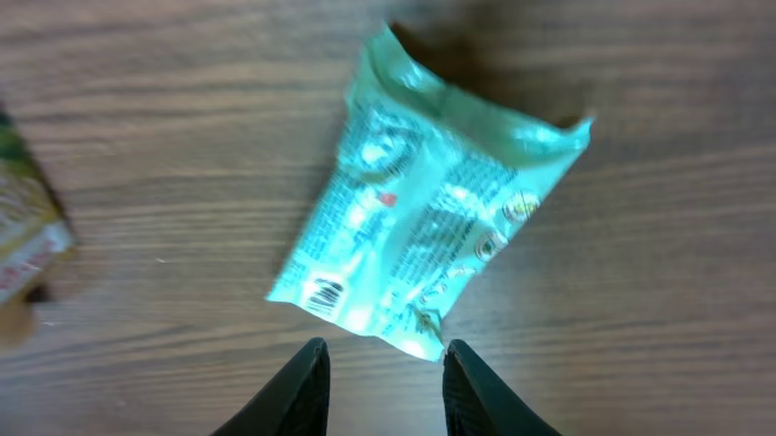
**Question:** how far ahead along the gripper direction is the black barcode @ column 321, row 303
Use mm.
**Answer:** 63 millimetres

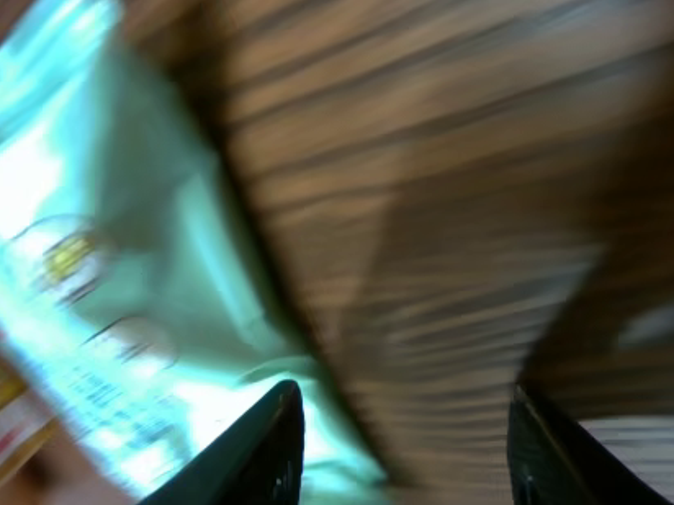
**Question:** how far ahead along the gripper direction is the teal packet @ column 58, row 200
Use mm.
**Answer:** 12 millimetres

